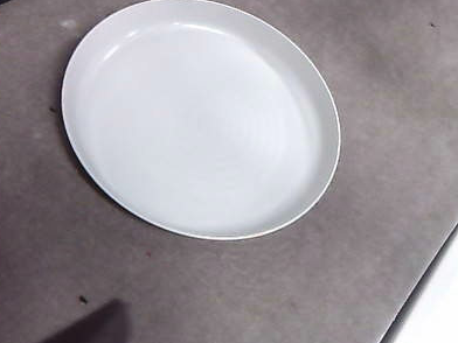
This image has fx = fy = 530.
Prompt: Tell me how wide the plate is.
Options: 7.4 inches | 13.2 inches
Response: 7.4 inches

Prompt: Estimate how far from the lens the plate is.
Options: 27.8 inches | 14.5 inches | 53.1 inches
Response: 14.5 inches

